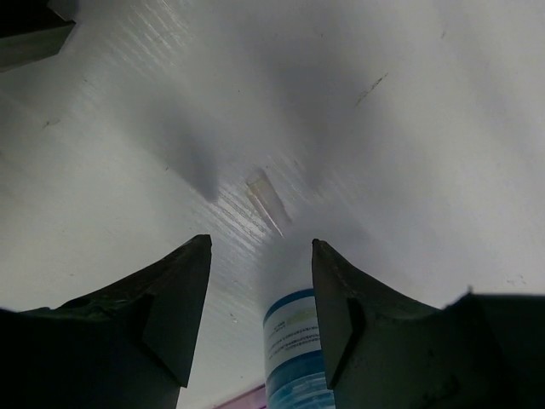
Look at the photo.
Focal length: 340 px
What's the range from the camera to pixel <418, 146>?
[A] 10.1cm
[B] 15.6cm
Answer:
B
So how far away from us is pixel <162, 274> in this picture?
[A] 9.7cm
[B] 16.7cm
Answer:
A
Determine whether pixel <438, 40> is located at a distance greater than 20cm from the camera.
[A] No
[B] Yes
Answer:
A
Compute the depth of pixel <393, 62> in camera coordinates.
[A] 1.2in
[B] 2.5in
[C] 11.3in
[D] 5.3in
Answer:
D
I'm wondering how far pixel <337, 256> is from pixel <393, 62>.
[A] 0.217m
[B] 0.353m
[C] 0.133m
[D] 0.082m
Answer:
D
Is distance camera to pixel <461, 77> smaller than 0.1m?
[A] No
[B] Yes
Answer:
A
